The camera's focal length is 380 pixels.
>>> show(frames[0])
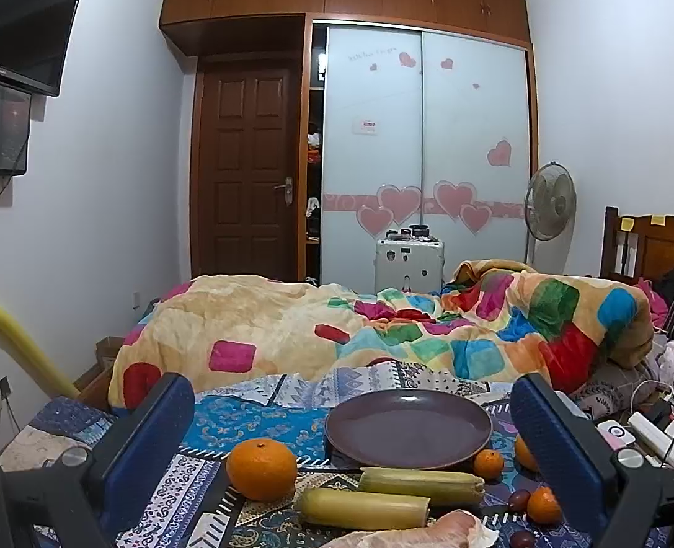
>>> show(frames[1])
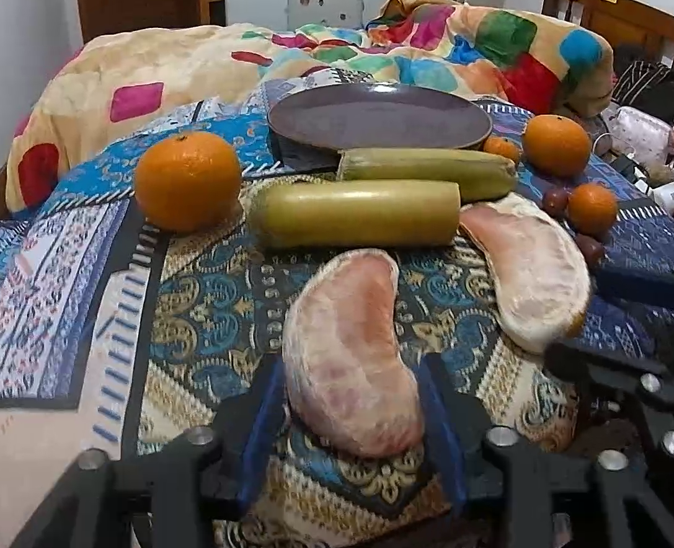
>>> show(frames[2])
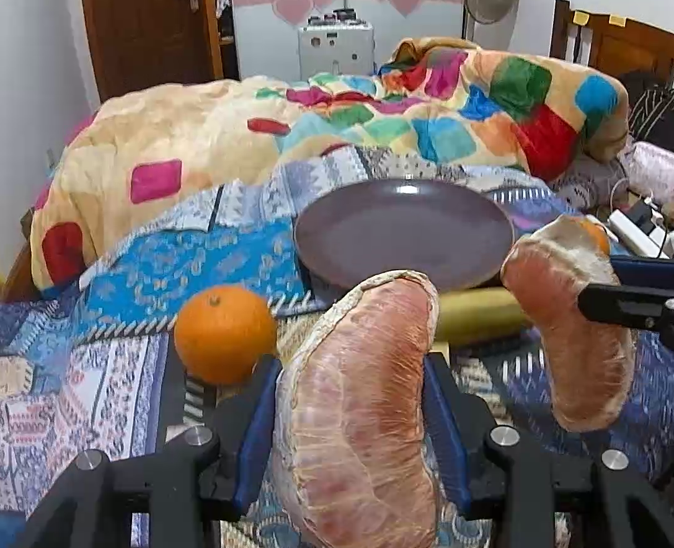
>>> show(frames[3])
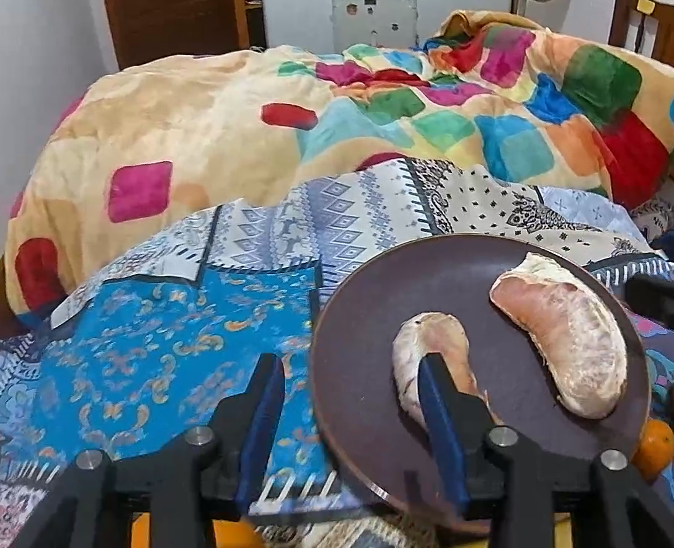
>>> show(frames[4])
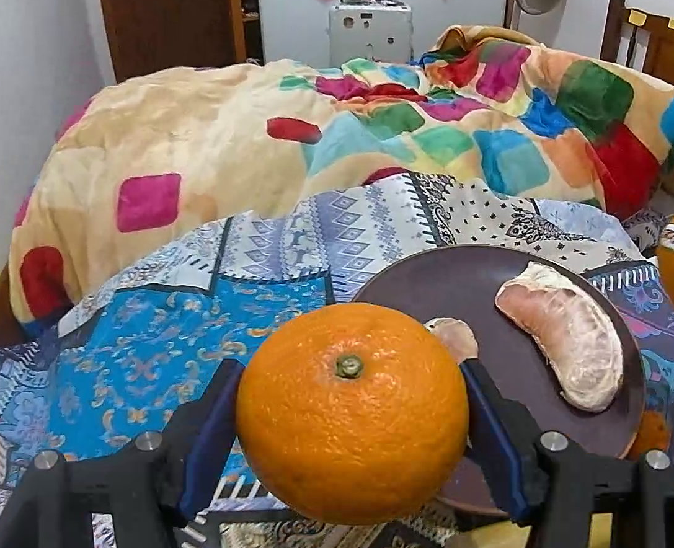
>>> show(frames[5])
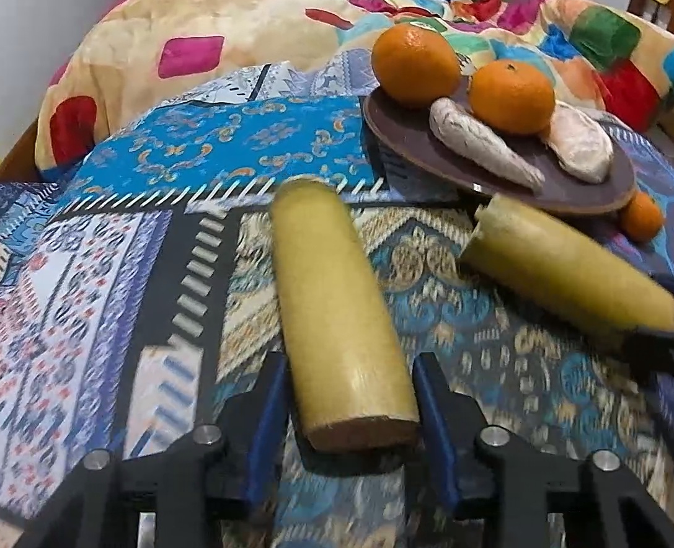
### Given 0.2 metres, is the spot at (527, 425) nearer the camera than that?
Yes.

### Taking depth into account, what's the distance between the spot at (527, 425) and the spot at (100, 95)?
Somewhere around 0.6 metres.

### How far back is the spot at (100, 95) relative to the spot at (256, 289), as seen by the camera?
Something like 0.3 metres.

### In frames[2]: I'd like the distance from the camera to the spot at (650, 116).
0.8 metres, roughly.

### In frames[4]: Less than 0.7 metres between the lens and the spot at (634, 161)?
Yes.

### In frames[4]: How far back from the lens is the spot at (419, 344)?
That's 0.1 metres.

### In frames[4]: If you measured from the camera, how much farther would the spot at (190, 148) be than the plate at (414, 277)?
Around 0.2 metres, I think.

